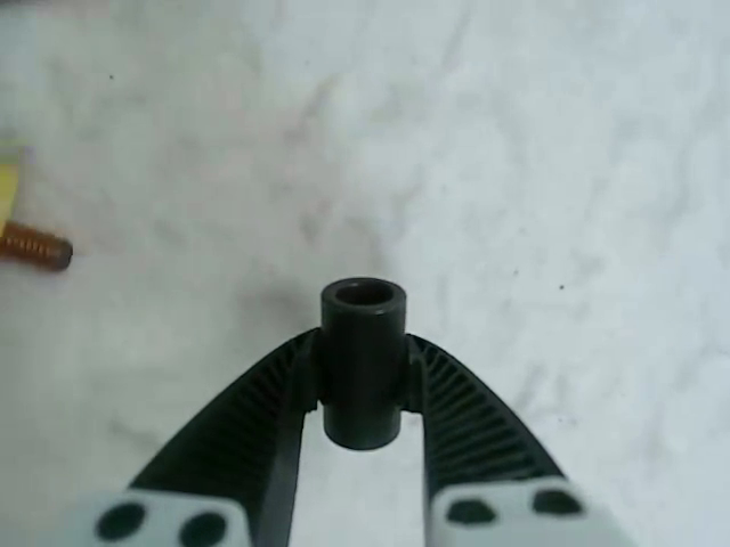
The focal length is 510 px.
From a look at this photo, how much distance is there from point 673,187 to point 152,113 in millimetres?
150

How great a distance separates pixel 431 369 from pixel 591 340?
6.6cm

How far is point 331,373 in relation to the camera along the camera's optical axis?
12.0 cm

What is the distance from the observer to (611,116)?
0.490 feet

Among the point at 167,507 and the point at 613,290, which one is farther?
the point at 613,290

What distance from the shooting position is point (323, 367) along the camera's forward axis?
0.402 ft

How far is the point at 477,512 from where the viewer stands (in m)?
0.07

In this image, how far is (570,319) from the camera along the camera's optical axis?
15.4 cm

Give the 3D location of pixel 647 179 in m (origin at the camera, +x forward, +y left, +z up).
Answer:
(0.152, -0.079, 0.028)

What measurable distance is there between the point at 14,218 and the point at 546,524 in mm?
147

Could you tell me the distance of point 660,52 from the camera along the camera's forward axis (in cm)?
14.9

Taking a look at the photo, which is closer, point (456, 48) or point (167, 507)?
point (167, 507)

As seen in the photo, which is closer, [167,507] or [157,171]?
[167,507]

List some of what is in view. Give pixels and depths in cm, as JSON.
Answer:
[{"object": "short black tube sleeve", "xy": [362, 376], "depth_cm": 11.7}]

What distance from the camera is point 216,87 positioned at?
140 millimetres

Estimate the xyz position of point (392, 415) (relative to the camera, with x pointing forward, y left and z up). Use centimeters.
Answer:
(12.4, -0.4, -3.4)

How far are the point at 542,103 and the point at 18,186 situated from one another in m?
0.14

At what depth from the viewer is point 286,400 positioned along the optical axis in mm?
103
